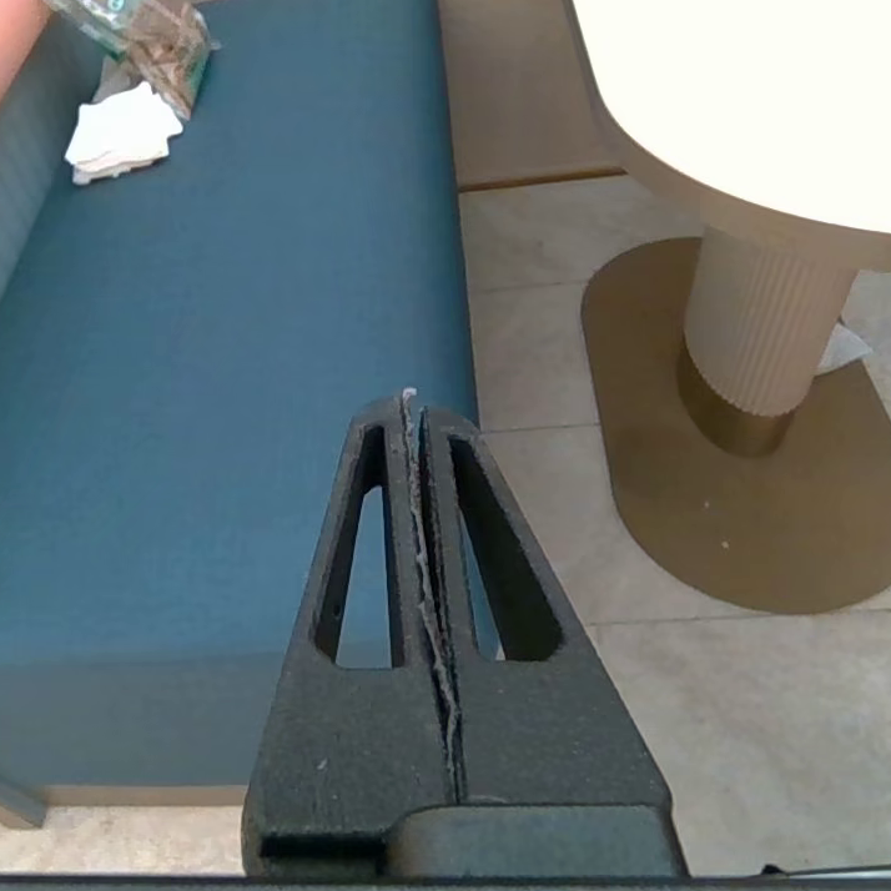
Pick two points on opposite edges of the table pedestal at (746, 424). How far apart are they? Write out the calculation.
Real span ≈ 40.0 cm
Edges: (609, 466), (873, 387)
Span in the image = sqrt((873 - 609)^2 + (466 - 387)^2) = 276 px
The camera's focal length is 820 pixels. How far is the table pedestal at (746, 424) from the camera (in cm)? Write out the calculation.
Depth = focal length * real span / span in the image = 820 * 40.0 / 276 = 118.8 cm
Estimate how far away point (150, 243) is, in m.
0.948
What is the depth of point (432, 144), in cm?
98.6
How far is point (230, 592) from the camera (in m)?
0.653
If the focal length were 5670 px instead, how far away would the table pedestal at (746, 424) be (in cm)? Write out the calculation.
Depth = focal length * real span / span in the image = 5670 * 40.0 / 276 = 821.7 cm
